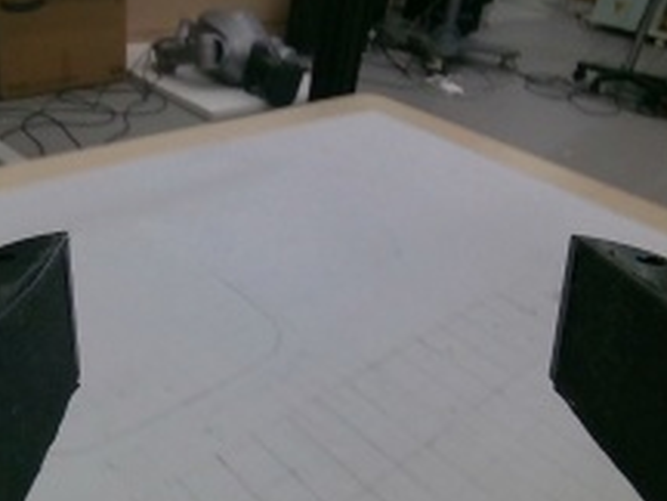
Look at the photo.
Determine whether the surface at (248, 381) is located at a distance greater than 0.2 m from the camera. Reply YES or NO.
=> YES
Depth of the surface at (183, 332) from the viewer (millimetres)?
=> roughly 335 mm
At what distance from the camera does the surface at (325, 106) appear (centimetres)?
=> roughly 71.9 cm
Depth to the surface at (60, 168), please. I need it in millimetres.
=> roughly 469 mm
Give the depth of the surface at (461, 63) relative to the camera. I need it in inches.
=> roughly 139.7 in
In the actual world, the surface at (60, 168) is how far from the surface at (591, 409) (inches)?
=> roughly 17.6 in
